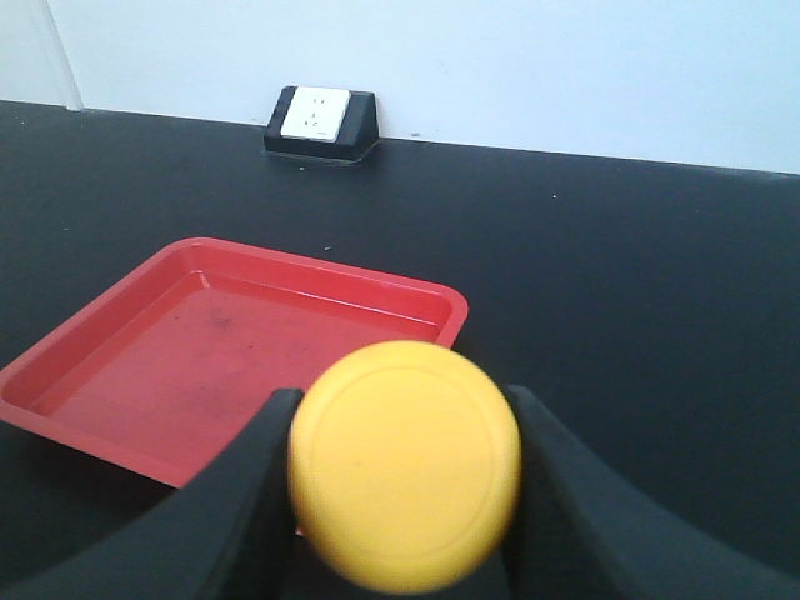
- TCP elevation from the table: 27.5 centimetres
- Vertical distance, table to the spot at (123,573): 30.7 centimetres
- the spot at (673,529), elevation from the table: 30.1 centimetres
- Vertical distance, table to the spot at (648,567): 30.5 centimetres
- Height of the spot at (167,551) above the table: 30.6 centimetres
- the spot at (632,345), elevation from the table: 0.0 centimetres
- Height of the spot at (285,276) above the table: 1.9 centimetres
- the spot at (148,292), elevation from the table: 1.5 centimetres
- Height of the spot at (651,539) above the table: 30.3 centimetres
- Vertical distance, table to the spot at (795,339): 0.0 centimetres
